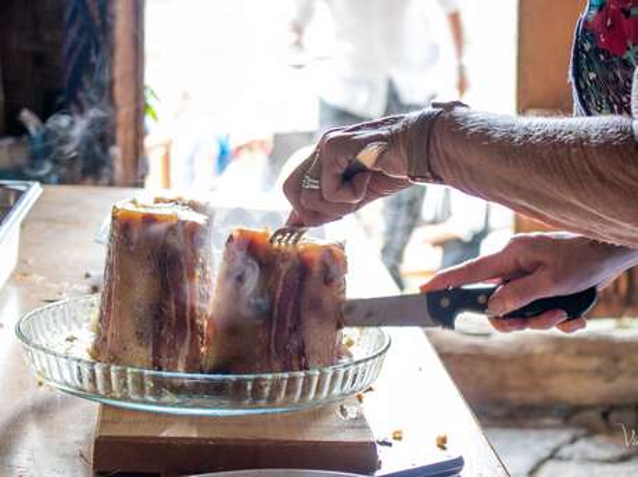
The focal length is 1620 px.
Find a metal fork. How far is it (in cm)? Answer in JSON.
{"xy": [287, 236], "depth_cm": 125.9}
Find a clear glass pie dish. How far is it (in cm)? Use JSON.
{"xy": [185, 390], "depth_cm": 116.5}
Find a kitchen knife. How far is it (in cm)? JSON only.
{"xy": [451, 308], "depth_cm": 126.4}
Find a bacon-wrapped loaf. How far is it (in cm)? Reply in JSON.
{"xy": [157, 286], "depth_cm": 123.8}
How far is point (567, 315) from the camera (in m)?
1.35
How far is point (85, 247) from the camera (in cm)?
173.9
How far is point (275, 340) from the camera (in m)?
1.23
